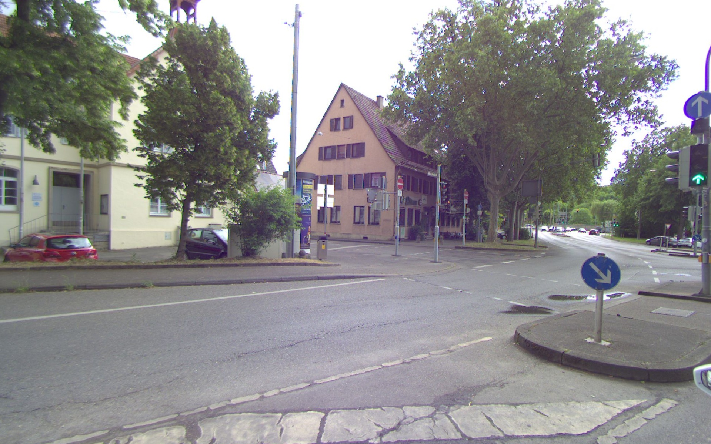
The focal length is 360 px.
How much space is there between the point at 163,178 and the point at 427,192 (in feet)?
100

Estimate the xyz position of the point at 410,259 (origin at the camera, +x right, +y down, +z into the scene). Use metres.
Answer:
(2.27, 1.42, 15.69)

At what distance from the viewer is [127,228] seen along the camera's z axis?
67.9ft

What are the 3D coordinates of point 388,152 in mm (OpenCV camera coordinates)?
(2679, -6156, 32345)

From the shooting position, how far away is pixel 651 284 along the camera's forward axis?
958cm

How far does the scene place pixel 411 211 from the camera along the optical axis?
3539cm

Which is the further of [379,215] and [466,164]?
[466,164]

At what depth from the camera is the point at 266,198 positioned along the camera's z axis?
38.7ft

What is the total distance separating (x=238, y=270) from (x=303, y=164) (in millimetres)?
29376

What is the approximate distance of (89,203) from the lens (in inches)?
837

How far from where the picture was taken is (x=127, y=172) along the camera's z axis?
2061cm

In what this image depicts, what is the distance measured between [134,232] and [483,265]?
19.0 meters

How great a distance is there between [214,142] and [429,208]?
31811 millimetres

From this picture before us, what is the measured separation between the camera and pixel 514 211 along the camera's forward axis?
44762 mm

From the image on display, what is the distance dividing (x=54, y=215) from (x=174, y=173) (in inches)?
668

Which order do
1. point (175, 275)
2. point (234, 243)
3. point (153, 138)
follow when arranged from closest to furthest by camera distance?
1. point (175, 275)
2. point (153, 138)
3. point (234, 243)

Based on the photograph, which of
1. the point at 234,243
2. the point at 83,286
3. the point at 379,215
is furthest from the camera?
the point at 379,215

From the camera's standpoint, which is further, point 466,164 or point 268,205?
point 466,164

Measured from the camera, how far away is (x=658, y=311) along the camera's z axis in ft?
21.5

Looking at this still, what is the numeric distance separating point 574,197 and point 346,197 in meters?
36.7

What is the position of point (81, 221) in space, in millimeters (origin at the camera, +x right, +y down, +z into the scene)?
(-16580, -205, 21828)

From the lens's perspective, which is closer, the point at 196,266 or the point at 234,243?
the point at 196,266

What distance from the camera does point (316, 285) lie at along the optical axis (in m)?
8.55
